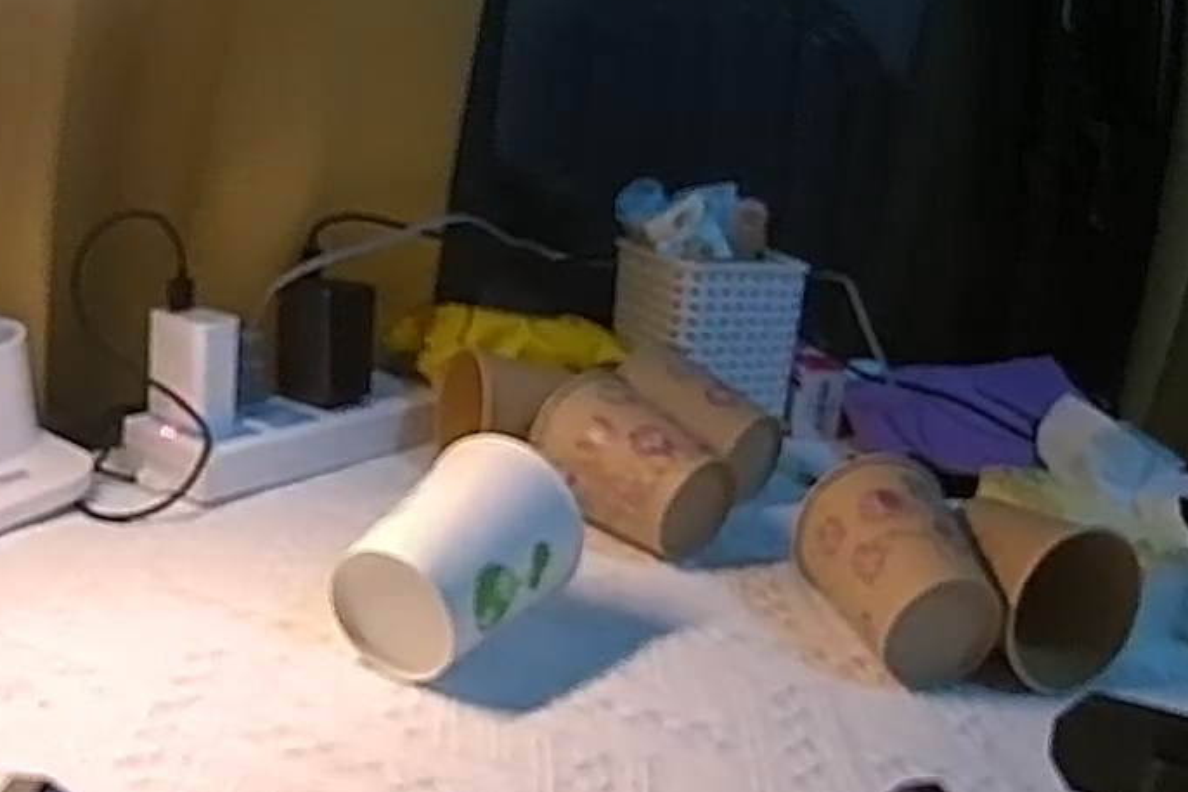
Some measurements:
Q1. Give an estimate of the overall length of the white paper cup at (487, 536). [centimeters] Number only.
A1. 10.1

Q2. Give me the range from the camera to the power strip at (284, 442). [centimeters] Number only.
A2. 54.7

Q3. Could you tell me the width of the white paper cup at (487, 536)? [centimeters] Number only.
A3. 5.7

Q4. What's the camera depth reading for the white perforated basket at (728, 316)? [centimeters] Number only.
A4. 64.5

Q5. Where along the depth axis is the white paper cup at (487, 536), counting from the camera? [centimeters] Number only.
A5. 38.1

